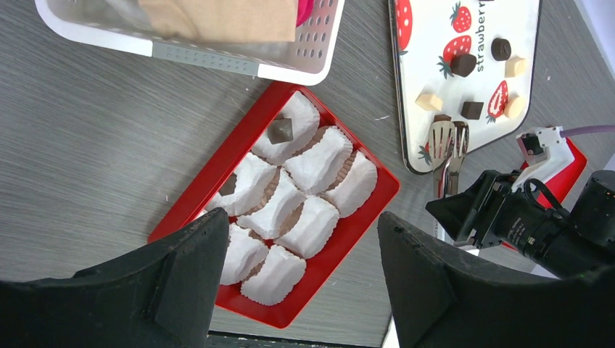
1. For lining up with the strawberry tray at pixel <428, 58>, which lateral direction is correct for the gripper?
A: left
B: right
B: right
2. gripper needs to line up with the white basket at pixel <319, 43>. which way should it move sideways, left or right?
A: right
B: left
A: right
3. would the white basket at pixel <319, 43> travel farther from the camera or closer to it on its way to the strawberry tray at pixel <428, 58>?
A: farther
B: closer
A: farther
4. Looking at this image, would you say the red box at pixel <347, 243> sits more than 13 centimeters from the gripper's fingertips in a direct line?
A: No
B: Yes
B: Yes
